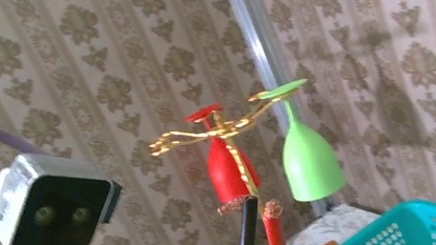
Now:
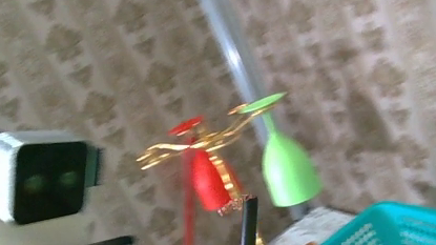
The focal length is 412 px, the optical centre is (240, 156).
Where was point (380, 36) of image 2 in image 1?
[416, 17]
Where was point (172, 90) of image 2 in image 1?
[191, 76]
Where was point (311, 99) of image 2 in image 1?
[338, 87]
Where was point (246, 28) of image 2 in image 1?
[270, 12]
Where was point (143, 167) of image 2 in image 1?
[155, 153]
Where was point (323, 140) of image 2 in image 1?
[349, 132]
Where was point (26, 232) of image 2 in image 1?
moved
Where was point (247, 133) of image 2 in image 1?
[269, 123]
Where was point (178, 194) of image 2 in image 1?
[194, 184]
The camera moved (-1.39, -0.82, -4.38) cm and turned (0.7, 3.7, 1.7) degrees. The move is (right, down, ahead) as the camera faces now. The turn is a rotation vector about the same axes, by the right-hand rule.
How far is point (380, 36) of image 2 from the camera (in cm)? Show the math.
Match in image 1: (416, 17)
Lens distortion: small
Without the rotation = (416, 17) rotated by (-0.7, -3.7, -1.7) degrees = (381, 21)
Parallax in y = 21 - 36 = -15 px
Pixels from centre = 21 - 156 = -135 px
Depth = (focal length * move down - pixels from centre * move ahead) / parallax = (412 * (-0.82) - (-135) * (-4.38)) / (-15) = (-337.84 - 591.3) / (-15) = -929.14 / (-15) = 61.9 cm
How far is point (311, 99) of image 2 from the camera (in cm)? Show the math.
Match in image 1: (338, 87)
Lens distortion: small
Without the rotation = (338, 87) rotated by (-0.7, -3.7, -1.7) degrees = (308, 91)
Parallax in y = 91 - 99 = -8 px, too small to triangulate
Depth ~ 82.6 cm
